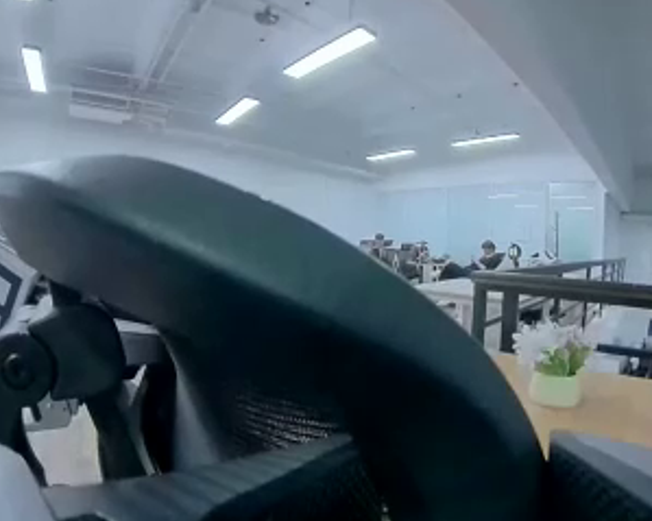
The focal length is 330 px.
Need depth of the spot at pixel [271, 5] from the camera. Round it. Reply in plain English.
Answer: Seen from the camera, the spot at pixel [271, 5] lies at a depth of 2.3 metres.
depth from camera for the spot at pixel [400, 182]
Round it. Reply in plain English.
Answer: The image puts the spot at pixel [400, 182] at a depth of 6.0 metres.
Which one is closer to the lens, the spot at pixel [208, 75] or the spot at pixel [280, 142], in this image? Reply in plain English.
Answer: Between the spot at pixel [208, 75] and the spot at pixel [280, 142], the one more in the foreground is the spot at pixel [208, 75].
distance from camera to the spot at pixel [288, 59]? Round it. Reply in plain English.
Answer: The camera is separated from the spot at pixel [288, 59] by 4.3 metres.
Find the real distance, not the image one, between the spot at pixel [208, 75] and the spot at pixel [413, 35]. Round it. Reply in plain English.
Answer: The distance of the spot at pixel [208, 75] from the spot at pixel [413, 35] is about 3.2 metres.
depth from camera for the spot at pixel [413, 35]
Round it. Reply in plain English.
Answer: The spot at pixel [413, 35] is at a depth of 3.3 metres.
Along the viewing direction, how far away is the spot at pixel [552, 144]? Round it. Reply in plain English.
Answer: The range from the camera to the spot at pixel [552, 144] is 4.2 metres.
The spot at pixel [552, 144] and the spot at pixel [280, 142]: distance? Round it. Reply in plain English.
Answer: Measured point to point, the spot at pixel [552, 144] and the spot at pixel [280, 142] are 4.9 metres apart.
